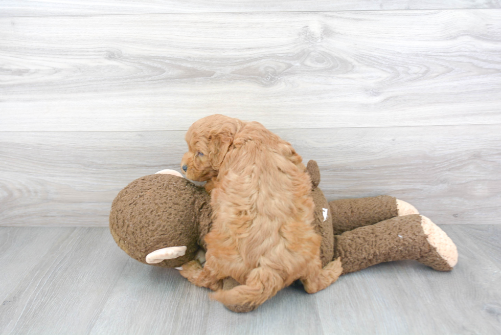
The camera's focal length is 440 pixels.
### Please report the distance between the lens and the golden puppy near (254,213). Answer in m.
0.689 m

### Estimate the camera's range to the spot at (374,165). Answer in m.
0.916 m

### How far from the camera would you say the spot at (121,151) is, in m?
0.920 m

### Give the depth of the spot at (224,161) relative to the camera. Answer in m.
0.730 m

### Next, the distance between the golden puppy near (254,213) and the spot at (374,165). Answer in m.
0.347 m

